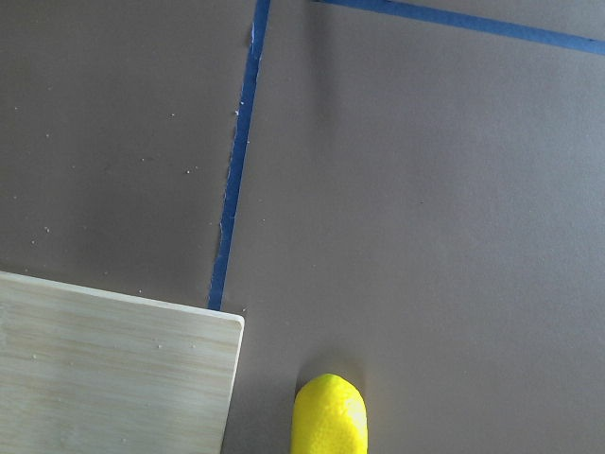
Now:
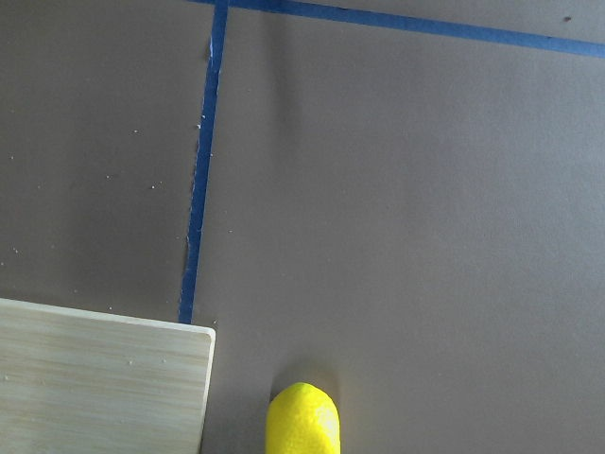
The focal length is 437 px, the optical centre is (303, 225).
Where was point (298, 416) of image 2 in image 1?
[328, 407]
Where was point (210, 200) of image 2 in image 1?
[245, 188]
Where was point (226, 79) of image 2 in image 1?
[266, 67]
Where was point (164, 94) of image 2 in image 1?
[204, 78]
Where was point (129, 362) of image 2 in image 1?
[159, 346]
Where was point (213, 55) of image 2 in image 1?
[254, 41]
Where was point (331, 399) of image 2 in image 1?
[358, 392]
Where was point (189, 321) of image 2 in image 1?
[218, 307]
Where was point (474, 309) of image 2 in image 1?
[502, 308]
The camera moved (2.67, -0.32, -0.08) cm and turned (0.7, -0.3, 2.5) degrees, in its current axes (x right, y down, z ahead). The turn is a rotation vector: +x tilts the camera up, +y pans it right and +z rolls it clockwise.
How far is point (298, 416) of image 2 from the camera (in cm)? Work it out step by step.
Match in image 1: (328, 407)
Lens distortion: small
Without the rotation = (328, 407) rotated by (-0.7, 0.3, -2.5) degrees = (339, 412)
Parallax in x = 339 - 298 = 41 px
Pixels from centre = 339 - 303 = 36 px
Depth = (focal length · move right - pixels from centre · move ahead) / parallax = (437 · 2.67 - 36 · (-0.08)) / 41 = (1166.79 - (-2.88)) / 41 = 1169.67 / 41 = 28.5 cm
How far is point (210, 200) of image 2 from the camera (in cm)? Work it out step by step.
Match in image 1: (245, 188)
Lens distortion: small
Without the rotation = (245, 188) rotated by (-0.7, 0.3, -2.5) degrees = (246, 196)
Parallax in x = 246 - 210 = 36 px
Pixels from centre = 246 - 303 = -57 px
Depth = (focal length · move right - pixels from centre · move ahead) / parallax = (437 · 2.67 - (-57) · (-0.08)) / 36 = (1166.79 - 4.56) / 36 = 1162.23 / 36 = 32.3 cm
